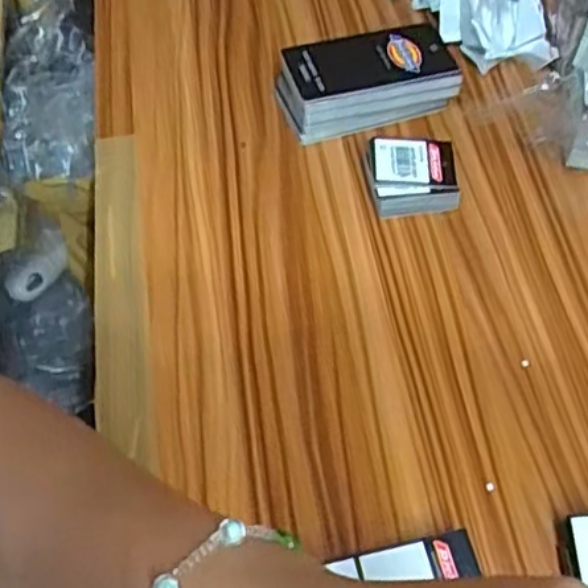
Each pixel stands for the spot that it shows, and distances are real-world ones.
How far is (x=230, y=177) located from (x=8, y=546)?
28.7 centimetres

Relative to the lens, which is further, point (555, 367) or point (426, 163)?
point (426, 163)

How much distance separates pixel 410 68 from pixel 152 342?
243 mm

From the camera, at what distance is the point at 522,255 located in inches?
18.33

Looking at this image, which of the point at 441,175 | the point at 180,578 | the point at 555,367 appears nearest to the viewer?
the point at 180,578

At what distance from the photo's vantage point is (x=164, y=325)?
424 millimetres

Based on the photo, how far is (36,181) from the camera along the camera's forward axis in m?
0.51

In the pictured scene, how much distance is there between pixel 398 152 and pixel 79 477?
0.30 meters

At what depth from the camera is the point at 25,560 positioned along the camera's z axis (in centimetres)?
24.6

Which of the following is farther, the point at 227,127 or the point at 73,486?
the point at 227,127

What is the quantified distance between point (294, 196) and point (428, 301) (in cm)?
10.9

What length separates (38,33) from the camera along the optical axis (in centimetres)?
57.0

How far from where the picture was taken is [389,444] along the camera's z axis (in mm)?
399

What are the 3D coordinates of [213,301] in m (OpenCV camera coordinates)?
(-0.046, 0.004, 0.433)

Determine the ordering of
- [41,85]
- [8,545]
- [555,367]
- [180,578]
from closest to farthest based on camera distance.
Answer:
[180,578]
[8,545]
[555,367]
[41,85]

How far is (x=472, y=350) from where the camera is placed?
42.9cm

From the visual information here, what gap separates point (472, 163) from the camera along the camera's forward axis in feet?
1.66

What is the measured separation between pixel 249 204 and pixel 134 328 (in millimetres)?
111

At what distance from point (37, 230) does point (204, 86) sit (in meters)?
0.15

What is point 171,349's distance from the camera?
41.8 cm

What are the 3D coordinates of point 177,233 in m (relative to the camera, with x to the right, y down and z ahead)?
(-0.069, -0.036, 0.457)

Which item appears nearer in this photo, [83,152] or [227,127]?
[227,127]

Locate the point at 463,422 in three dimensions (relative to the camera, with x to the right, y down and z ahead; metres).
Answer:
(0.090, 0.068, 0.405)
